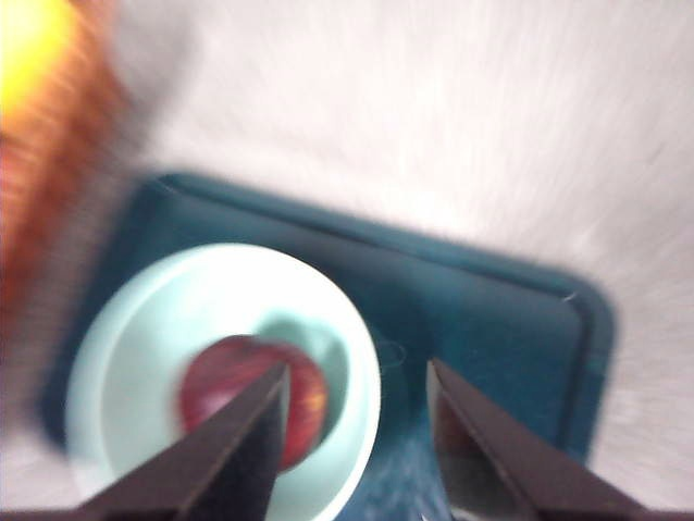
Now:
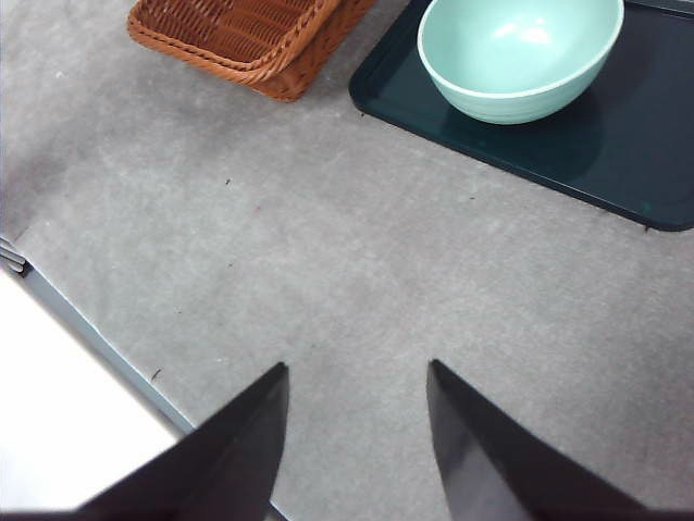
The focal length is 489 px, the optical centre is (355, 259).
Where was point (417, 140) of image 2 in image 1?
hidden
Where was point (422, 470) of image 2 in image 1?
out of view
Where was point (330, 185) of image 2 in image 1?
out of view
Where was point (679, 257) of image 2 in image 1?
out of view
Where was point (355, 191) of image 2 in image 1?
out of view
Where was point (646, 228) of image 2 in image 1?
out of view
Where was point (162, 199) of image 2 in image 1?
out of view
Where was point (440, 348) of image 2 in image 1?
out of view
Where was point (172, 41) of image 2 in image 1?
out of view
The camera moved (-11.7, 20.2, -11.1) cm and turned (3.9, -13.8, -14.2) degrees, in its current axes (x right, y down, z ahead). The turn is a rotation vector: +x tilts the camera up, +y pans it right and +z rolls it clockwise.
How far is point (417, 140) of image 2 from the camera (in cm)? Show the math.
Match in image 1: hidden, so can't triangulate
Depth ≈ 36.2 cm
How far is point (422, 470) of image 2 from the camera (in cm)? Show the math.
Match in image 1: out of view, so can't triangulate
Depth ≈ 26.8 cm
